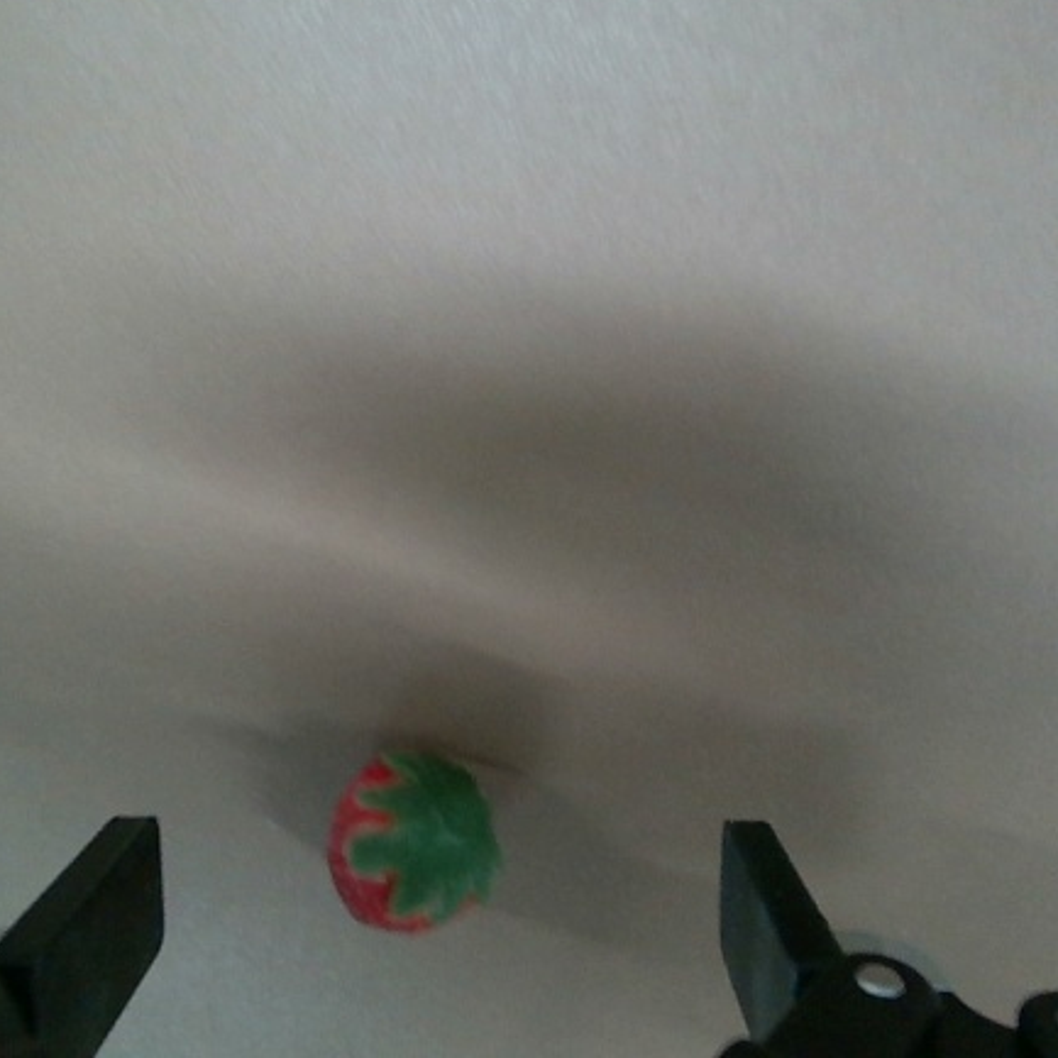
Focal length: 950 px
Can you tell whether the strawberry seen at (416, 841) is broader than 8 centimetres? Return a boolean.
False
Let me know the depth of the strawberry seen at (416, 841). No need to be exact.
The camera is 0.17 metres from the strawberry seen at (416, 841).
